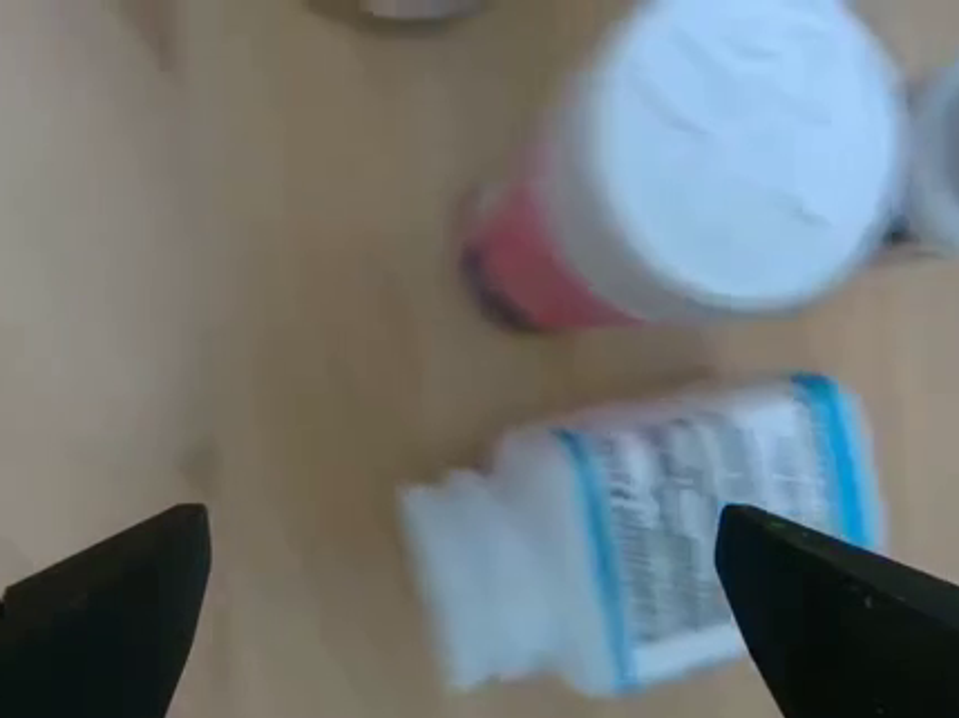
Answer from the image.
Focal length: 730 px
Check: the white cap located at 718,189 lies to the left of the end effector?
no
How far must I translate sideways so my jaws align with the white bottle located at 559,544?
That's 16mm right.
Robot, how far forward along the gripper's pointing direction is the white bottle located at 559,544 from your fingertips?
Roughly 11mm ahead of the tips.
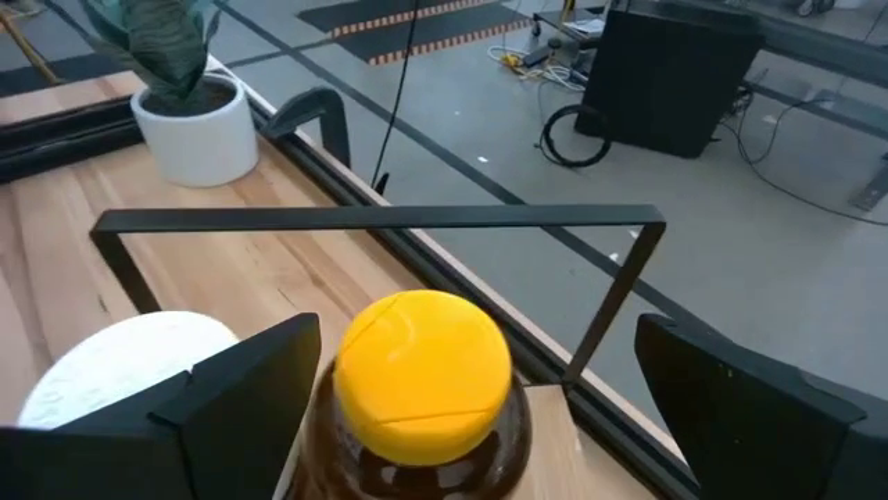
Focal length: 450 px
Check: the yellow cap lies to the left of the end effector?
yes
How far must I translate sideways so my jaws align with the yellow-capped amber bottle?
That's 16mm left.
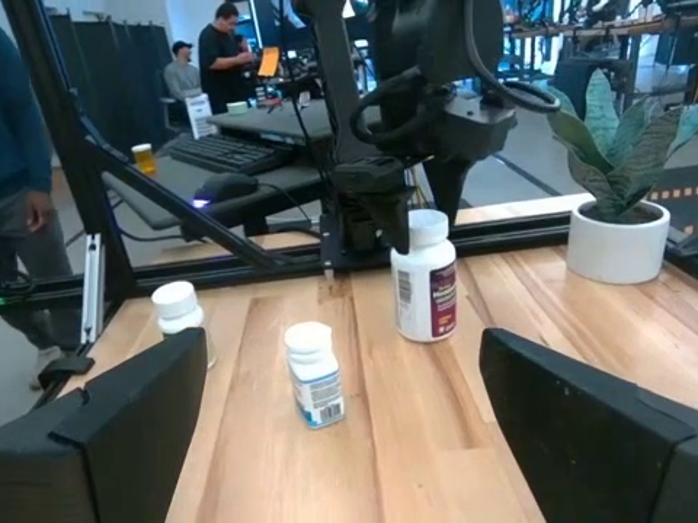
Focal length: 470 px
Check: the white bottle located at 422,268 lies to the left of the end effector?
no
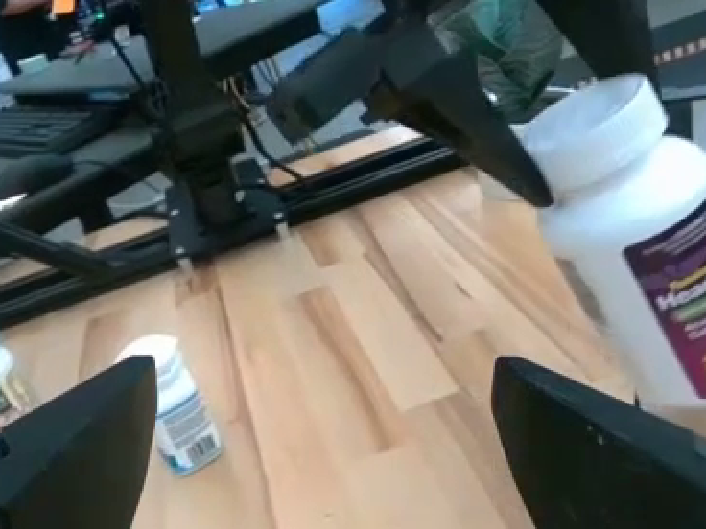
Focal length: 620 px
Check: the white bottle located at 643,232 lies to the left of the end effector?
no
